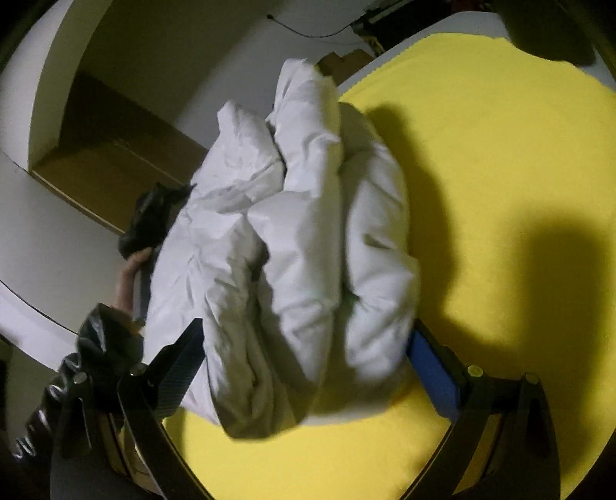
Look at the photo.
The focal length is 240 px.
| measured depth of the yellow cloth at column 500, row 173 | 12.3 centimeters. |
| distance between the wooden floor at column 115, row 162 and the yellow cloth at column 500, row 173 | 158.5 centimeters. |
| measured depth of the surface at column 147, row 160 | 117.4 centimeters. |
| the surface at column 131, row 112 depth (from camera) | 119.4 centimeters. |
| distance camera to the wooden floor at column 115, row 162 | 96.7 centimeters. |
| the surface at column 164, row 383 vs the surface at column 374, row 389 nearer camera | The surface at column 164, row 383. |
